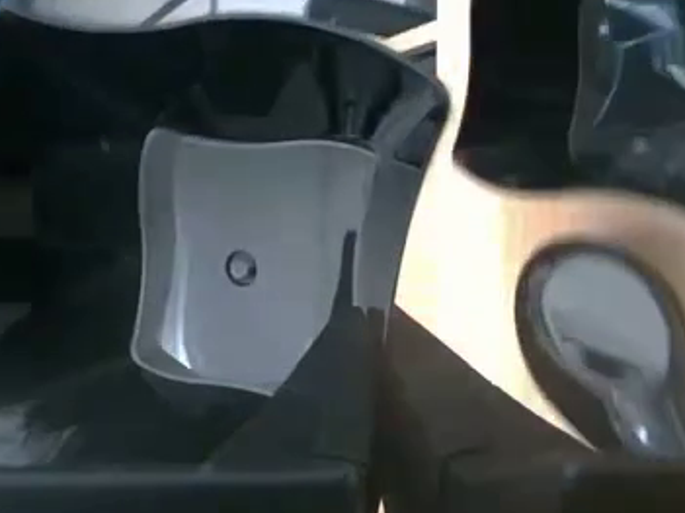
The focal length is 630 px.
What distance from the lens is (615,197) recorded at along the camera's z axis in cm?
19.7

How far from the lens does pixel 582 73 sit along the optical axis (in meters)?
0.204

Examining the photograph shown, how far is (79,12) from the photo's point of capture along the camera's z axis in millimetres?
4470

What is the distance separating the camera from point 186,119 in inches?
5.71

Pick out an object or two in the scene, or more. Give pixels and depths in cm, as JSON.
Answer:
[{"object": "wavy-edged square plate", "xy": [215, 240], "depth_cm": 15.0}]

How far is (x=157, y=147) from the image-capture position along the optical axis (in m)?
0.149

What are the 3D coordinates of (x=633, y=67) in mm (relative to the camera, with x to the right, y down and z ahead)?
(87, -57, 192)

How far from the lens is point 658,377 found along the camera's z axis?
174 millimetres

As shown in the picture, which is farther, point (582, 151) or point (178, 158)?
point (582, 151)

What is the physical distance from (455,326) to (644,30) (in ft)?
0.398

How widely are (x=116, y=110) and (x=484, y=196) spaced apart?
14.3 cm

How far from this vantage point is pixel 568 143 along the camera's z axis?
20.8 centimetres

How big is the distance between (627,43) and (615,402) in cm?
10.6

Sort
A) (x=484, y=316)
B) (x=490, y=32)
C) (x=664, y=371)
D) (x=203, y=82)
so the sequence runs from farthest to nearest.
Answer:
(x=484, y=316) > (x=490, y=32) > (x=664, y=371) > (x=203, y=82)

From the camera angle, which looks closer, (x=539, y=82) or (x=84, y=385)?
(x=84, y=385)

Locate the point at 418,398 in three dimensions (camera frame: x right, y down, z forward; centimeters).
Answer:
(0.9, 1.6, 7.5)

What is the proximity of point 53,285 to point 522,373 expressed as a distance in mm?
153

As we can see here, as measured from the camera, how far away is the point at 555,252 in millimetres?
203
